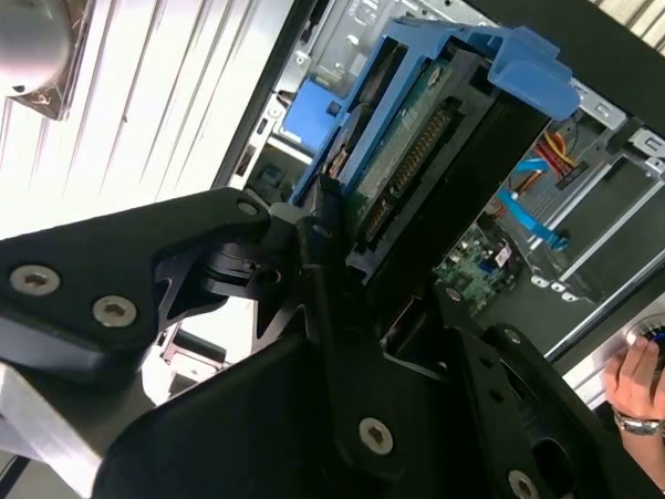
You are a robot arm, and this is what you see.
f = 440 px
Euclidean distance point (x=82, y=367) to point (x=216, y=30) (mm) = 448
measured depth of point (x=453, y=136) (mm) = 106
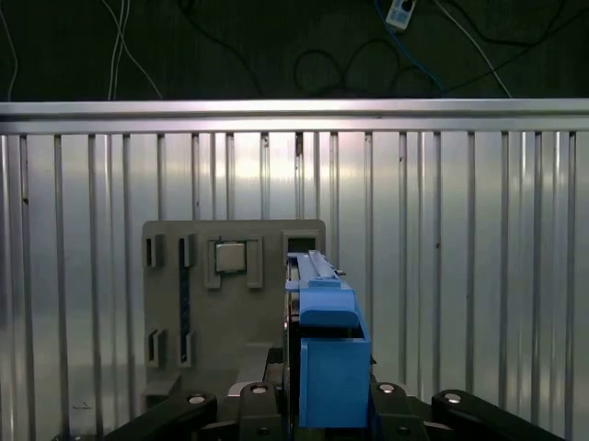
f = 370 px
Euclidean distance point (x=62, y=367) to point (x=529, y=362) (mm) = 555
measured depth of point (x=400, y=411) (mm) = 100
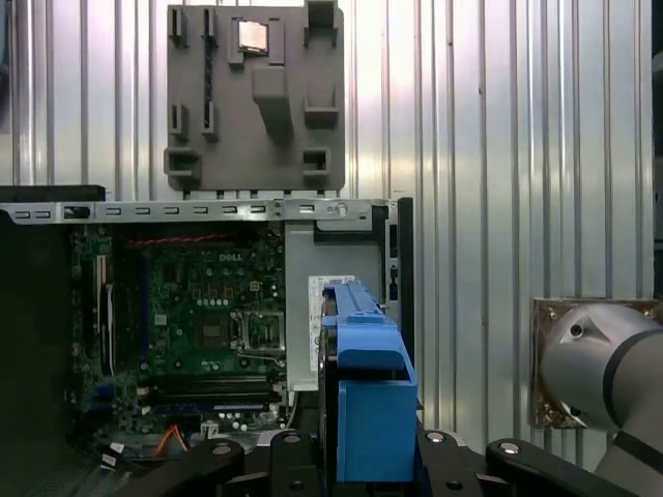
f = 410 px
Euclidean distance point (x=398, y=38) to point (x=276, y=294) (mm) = 344
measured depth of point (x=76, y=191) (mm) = 342
